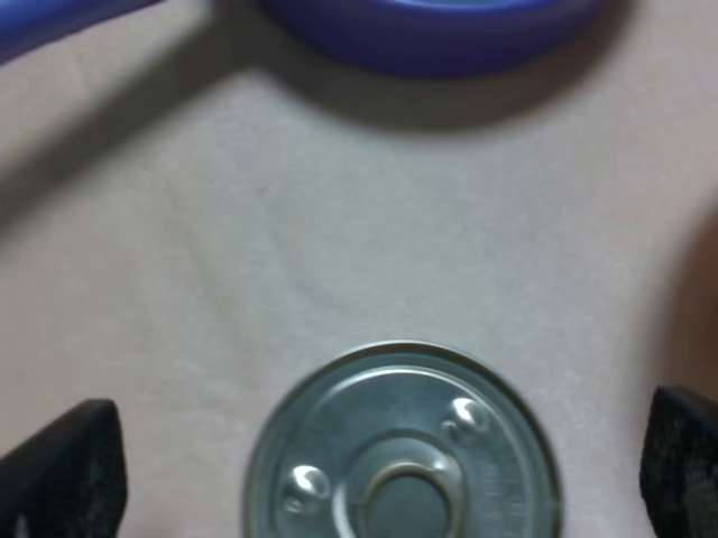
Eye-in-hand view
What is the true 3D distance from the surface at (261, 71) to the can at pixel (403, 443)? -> 11.5 cm
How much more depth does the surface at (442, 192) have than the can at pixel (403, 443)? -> 5.0 cm
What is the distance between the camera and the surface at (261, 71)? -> 19.6 cm
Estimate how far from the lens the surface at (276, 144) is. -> 19.0 cm
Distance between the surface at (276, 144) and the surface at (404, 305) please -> 5.8 cm
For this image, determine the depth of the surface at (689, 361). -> 18.3 cm
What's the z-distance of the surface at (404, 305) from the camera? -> 18.1 cm
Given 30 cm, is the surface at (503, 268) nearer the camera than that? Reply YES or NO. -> YES
